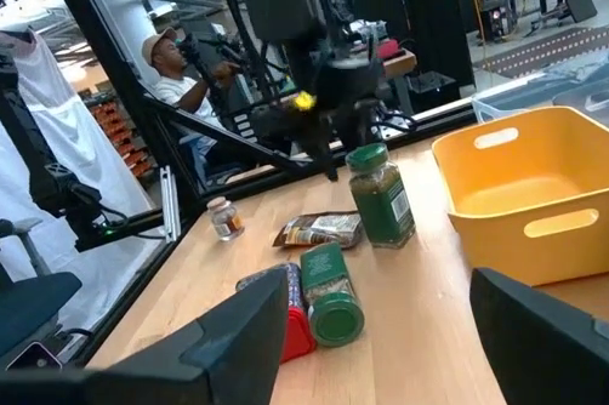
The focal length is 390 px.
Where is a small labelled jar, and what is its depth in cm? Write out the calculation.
Pixel: (221, 210)
Opposite edges: (216, 197), (233, 238)
Size in the image = sqrt((233 - 216)^2 + (238 - 197)^2) = 44 px
Actual size ≈ 6.9 cm
Depth = focal length * actual size / size in the image = 390 * 6.9 / 44 = 61.2 cm
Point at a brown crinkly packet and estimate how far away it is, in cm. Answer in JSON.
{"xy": [313, 229], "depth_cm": 50.8}
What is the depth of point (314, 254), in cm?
39.1
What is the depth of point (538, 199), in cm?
41.6
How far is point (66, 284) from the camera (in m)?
1.688
